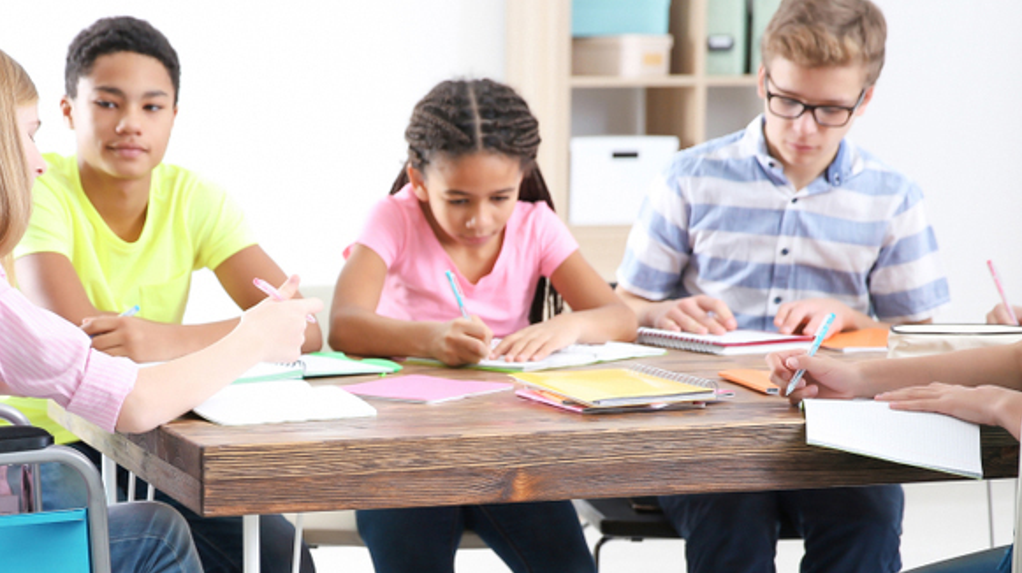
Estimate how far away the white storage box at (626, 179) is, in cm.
362.7
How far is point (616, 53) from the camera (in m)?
3.607
